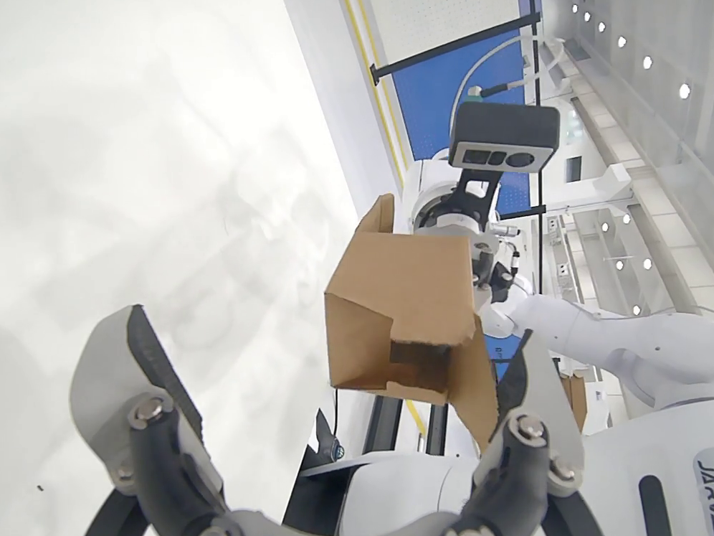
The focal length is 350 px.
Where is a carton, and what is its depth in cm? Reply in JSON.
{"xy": [403, 305], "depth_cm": 18.4}
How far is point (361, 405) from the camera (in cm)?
207.8
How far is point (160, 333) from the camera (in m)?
0.286
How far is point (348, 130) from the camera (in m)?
2.268
